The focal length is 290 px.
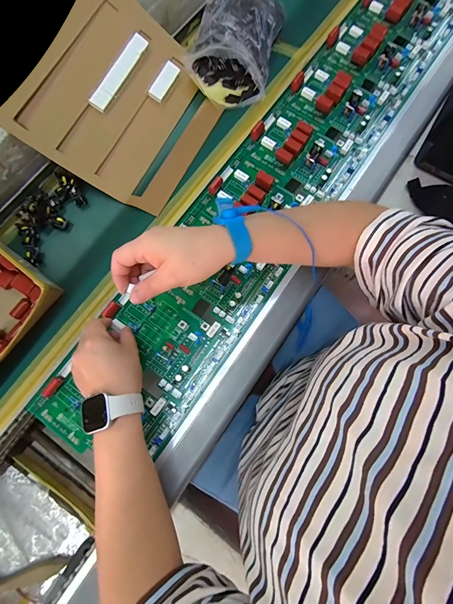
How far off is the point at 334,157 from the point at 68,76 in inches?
16.75

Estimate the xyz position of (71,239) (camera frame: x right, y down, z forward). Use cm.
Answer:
(-23.2, -9.3, 43.9)

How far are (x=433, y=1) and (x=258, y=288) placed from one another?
64.7cm

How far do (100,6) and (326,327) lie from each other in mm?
637

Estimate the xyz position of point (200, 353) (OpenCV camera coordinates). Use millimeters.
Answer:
(-36, 70, 401)

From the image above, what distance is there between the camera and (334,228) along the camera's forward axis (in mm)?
338

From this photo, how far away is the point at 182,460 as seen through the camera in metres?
0.356

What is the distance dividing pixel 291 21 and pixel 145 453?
784 mm

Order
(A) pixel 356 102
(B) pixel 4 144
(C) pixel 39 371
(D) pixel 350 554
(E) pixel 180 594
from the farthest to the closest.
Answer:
(A) pixel 356 102 > (B) pixel 4 144 > (C) pixel 39 371 > (E) pixel 180 594 > (D) pixel 350 554

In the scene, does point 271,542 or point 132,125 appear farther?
point 132,125

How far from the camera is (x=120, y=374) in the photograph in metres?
0.323

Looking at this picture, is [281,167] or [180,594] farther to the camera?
[281,167]

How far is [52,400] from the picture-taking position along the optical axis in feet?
1.270

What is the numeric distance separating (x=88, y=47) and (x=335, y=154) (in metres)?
0.414

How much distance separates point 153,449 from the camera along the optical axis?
14.38 inches

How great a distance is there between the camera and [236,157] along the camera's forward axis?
0.470m

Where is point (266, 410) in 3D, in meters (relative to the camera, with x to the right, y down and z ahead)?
(0.061, 0.164, 0.445)

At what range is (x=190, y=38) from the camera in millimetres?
504

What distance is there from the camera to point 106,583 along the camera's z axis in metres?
0.266

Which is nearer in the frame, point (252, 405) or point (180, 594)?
point (180, 594)

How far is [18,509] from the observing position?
1.382 ft

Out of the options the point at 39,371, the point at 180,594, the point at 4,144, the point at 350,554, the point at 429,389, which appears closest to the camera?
the point at 350,554

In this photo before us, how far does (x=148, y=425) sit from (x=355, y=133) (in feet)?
1.761
